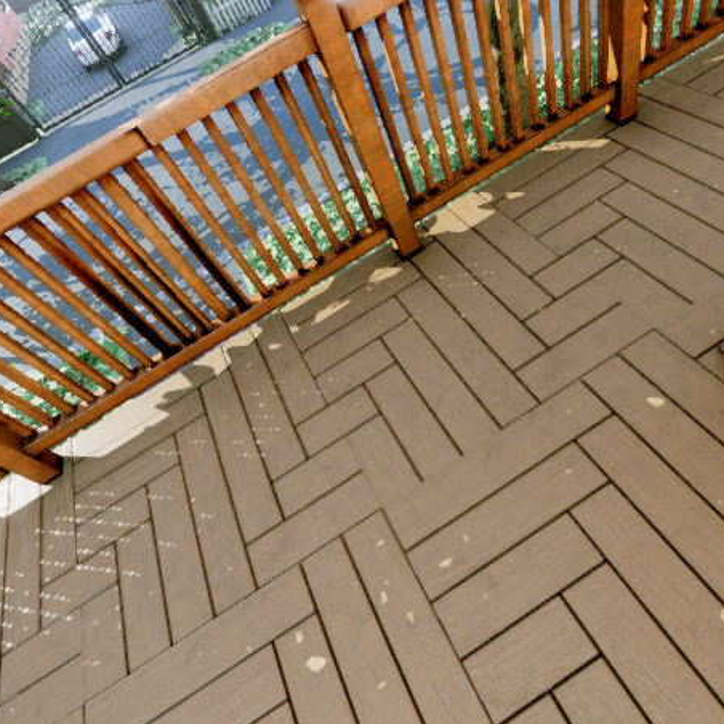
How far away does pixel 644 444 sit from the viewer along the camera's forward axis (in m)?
1.39

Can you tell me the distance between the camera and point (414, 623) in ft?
4.48

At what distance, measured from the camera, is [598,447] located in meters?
1.43

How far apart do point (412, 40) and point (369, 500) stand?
4.70ft

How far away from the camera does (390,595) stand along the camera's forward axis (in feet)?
4.67

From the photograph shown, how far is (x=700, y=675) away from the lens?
112 centimetres

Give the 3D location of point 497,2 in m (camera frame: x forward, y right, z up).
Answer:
(1.56, 0.44, 1.17)

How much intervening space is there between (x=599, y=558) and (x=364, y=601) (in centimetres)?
62

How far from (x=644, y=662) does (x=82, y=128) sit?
19.1m

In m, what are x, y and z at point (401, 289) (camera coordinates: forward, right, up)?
(2.01, 0.16, 0.30)

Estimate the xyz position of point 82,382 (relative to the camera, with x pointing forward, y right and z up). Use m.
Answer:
(8.84, -4.70, -0.30)

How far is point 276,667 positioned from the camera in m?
1.43

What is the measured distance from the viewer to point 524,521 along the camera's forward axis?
4.60 ft

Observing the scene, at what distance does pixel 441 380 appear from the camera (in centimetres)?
172

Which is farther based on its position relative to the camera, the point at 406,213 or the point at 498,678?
the point at 406,213

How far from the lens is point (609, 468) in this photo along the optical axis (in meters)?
1.39

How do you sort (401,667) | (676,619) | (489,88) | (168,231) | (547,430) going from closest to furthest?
(676,619) → (401,667) → (547,430) → (489,88) → (168,231)

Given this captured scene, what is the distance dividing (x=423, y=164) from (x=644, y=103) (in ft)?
3.64

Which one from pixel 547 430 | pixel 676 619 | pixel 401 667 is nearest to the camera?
pixel 676 619

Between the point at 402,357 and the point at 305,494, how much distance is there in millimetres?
564

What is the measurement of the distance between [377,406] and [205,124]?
1029 millimetres

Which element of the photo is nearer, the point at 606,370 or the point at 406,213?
the point at 606,370

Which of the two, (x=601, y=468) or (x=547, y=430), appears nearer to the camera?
(x=601, y=468)
